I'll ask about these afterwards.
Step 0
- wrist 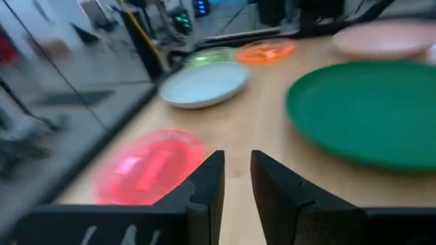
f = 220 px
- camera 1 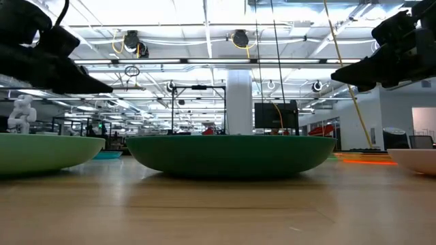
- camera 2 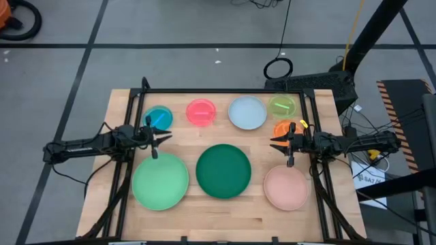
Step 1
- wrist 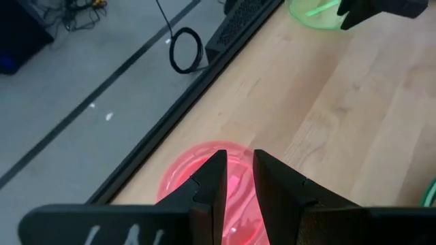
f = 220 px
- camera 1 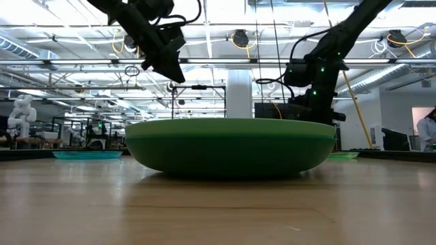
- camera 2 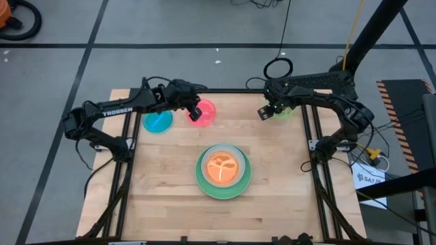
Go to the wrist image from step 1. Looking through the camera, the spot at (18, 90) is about 166 cm away.
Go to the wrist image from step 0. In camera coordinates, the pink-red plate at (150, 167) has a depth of 33 cm.
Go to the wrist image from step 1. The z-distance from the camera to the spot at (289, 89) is 35 cm.
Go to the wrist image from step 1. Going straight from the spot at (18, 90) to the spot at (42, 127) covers 48 cm.
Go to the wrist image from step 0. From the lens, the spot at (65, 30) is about 456 cm away.
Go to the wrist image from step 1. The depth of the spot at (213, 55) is 81 cm.
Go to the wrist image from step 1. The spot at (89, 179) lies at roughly 125 cm from the camera.
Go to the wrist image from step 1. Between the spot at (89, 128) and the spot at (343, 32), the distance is 148 cm.
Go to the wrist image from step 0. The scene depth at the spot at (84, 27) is 476 cm.
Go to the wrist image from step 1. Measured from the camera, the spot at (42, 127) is 147 cm away.
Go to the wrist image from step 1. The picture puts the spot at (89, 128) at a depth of 141 cm.
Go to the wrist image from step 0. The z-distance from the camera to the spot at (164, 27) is 482 cm.
